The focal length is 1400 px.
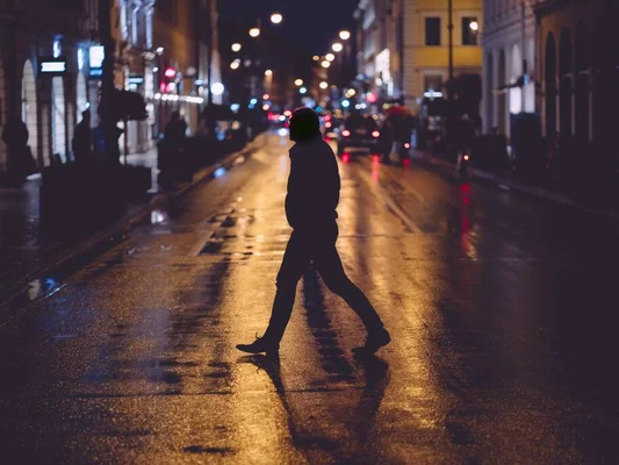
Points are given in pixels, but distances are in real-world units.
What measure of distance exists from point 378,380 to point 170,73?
60.8 metres

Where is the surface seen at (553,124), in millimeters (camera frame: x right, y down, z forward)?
(9246, -4073, 53004)

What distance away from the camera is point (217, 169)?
47864 millimetres

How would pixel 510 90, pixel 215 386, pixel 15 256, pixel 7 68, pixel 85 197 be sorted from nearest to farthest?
pixel 215 386 < pixel 15 256 < pixel 85 197 < pixel 7 68 < pixel 510 90

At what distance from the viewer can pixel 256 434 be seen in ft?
24.6

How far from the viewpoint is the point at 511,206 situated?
2764 cm

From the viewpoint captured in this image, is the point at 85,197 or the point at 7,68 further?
the point at 7,68

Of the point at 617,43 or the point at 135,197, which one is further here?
the point at 617,43

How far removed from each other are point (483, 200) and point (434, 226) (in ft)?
24.2

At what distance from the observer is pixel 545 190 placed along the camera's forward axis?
30.9 meters

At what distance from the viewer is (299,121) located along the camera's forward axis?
34.0 feet

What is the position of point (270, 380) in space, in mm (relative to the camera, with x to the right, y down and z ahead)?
(-259, 972, 9171)

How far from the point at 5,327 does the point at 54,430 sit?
4.38m

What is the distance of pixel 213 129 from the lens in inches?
2321

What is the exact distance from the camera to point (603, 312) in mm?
12455

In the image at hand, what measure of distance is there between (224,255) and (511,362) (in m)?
8.61

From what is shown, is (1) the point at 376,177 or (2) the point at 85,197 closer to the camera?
(2) the point at 85,197

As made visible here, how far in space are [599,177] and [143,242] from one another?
10558 millimetres

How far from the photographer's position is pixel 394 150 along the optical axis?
216ft

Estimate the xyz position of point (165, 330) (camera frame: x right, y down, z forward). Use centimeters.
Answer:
(-118, 81, 1146)

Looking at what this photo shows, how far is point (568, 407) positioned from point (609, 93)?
3736 cm

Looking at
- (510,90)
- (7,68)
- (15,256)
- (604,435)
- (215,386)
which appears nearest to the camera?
(604,435)

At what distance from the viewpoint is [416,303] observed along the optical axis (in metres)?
13.1
